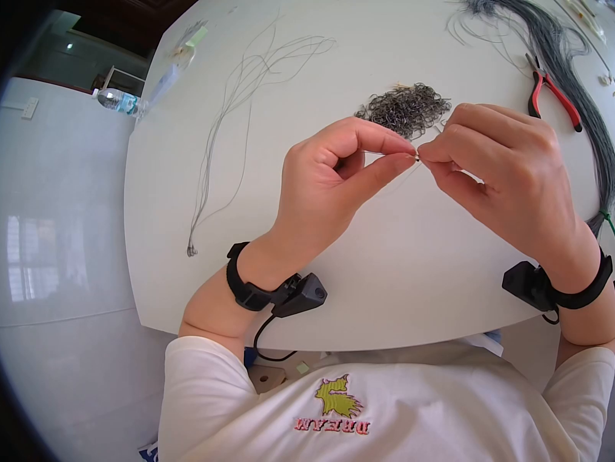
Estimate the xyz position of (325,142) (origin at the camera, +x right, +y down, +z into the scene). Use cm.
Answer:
(1.1, -5.8, 14.7)

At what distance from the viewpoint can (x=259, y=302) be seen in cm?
22.0

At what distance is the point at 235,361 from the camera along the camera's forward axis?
0.242 meters

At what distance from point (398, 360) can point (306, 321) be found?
0.446 feet

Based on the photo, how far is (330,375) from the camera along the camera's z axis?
8.53 inches

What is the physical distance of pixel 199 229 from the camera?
369 millimetres

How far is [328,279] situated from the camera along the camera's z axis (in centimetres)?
26.1

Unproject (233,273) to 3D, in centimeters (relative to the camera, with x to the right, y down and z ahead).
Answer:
(-7.3, 4.1, 22.1)

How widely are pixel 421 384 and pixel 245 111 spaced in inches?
16.81

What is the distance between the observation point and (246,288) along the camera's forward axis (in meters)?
0.212

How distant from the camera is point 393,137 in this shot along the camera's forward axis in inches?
5.71

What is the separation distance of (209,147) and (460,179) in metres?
0.370

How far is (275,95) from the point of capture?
298 millimetres

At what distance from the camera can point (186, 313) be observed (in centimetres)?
27.5

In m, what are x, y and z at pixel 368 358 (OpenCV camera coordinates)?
(0.081, 0.182, 0.292)
